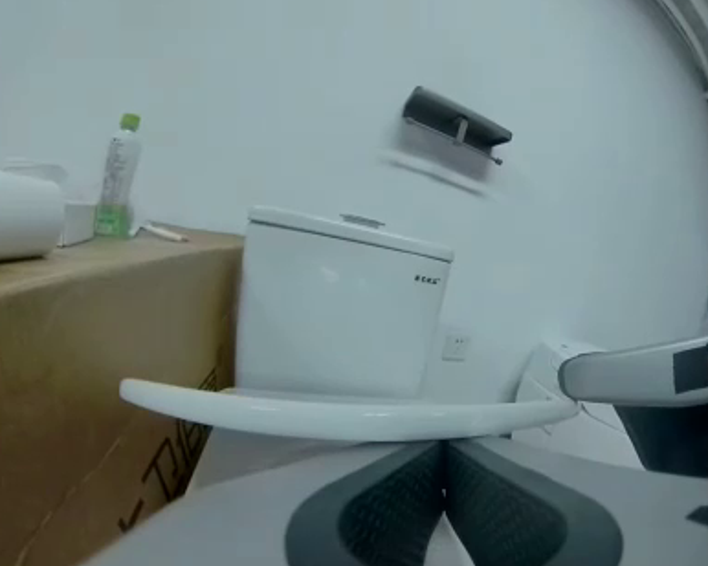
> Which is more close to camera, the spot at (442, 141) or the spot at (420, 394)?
The spot at (420, 394)
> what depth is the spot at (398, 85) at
25.4 inches
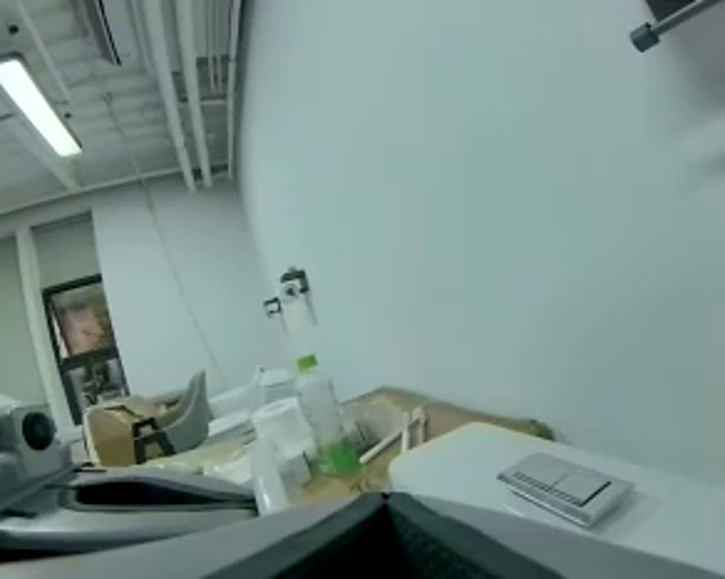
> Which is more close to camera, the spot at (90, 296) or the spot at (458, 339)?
The spot at (458, 339)
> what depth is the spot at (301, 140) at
50.3 inches
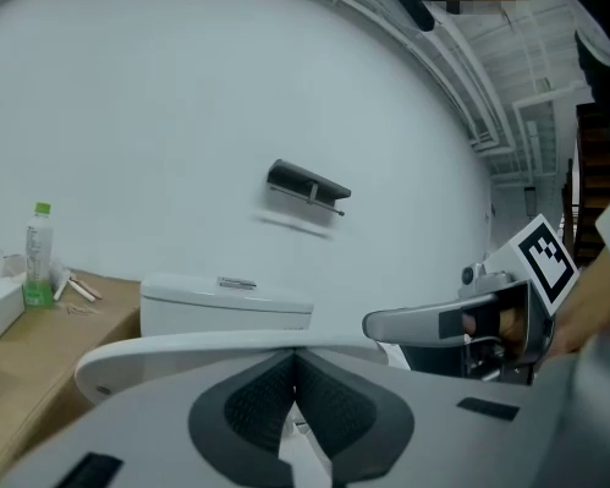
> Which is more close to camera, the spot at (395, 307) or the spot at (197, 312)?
The spot at (197, 312)
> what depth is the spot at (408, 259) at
38.3 inches
